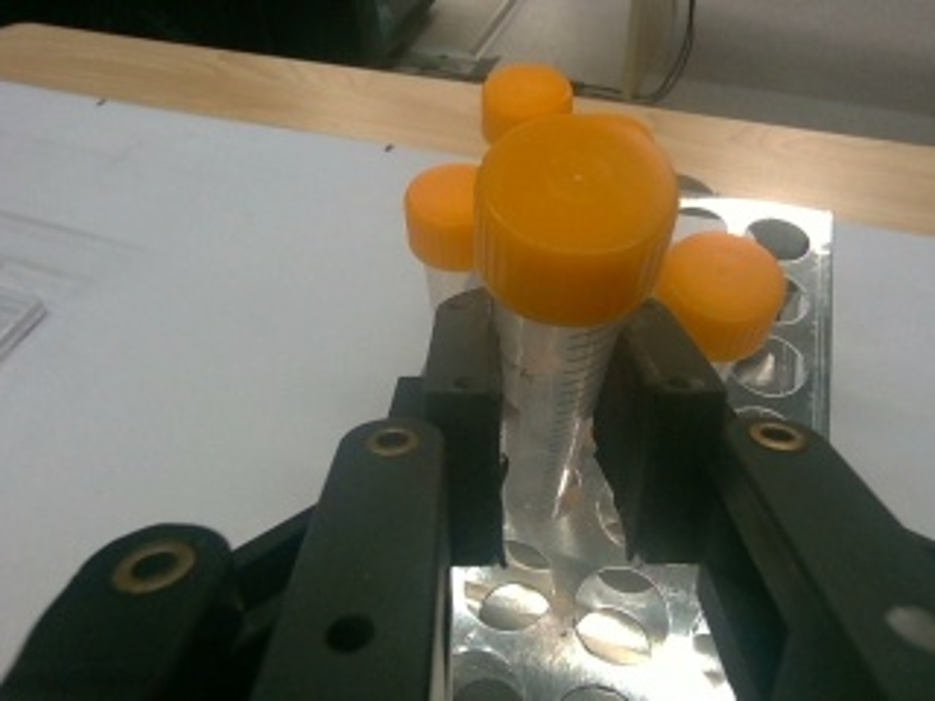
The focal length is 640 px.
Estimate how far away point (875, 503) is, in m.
0.06
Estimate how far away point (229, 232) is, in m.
0.32
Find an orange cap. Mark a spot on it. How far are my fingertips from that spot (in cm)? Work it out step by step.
Where the fingertips would meet: pixel (552, 387), depth: about 11.2 cm
Orange cap: pixel (577, 191), depth: about 6.3 cm
Ahead = object depth - fingertip depth = 6.3 - 11.2 = -4.9 cm
Right of the fingertips: about -0.1 cm
Down from the fingertips: about -2.2 cm
Straight-line distance = sqrt(ahead^2 + right^2 + down^2) = sqrt((-4.9)^2 + (-0.1)^2 + (-2.2)^2) = 5.4 cm
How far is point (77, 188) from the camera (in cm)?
34.4
